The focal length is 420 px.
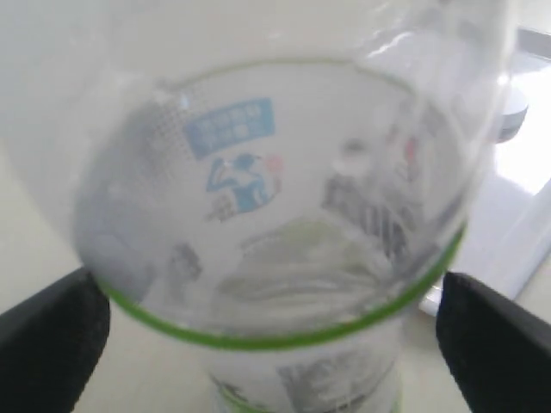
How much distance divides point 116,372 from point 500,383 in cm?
16.6

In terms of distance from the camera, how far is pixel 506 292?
0.627 feet

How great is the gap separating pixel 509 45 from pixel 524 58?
0.02 meters

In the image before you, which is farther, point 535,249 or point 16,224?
point 16,224

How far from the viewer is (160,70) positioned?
36.9 cm

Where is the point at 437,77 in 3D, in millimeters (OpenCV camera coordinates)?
(123, -83, 319)

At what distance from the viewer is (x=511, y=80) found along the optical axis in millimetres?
309

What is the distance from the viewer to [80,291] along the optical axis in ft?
0.30

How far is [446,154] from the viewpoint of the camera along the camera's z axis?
263 millimetres

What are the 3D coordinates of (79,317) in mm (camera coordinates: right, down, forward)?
(-42, 28, 92)

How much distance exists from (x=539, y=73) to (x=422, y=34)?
0.10 metres

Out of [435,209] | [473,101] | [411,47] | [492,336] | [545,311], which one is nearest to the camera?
[492,336]

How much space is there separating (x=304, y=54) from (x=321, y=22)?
55 mm

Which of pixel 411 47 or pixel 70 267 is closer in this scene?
pixel 70 267

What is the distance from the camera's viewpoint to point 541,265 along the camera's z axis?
209 mm

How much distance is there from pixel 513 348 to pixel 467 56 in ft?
1.00

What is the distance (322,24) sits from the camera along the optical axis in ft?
1.27

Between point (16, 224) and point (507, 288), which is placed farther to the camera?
point (16, 224)

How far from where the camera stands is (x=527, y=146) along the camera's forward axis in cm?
26.3

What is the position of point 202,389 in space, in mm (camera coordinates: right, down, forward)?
(-31, 88, 185)

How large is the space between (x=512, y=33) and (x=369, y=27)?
115 mm

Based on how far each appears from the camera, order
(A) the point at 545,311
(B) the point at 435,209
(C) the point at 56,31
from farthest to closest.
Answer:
(C) the point at 56,31, (B) the point at 435,209, (A) the point at 545,311

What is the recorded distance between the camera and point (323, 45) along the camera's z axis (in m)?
0.36
